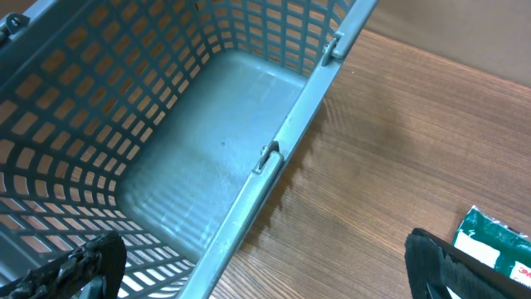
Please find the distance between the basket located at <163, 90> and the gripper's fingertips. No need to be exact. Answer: Around 41 cm to the basket located at <163, 90>.
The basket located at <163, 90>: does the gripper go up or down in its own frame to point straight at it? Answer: Move down.
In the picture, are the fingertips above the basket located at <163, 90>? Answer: No.
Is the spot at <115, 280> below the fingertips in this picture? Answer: Yes.
